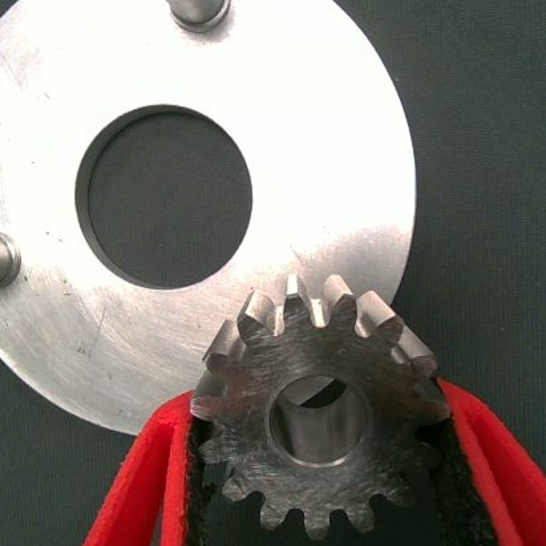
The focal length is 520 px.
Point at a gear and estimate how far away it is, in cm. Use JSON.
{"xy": [316, 456], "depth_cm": 8.2}
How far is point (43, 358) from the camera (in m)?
0.15
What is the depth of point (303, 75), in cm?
13.3
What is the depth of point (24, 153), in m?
0.14
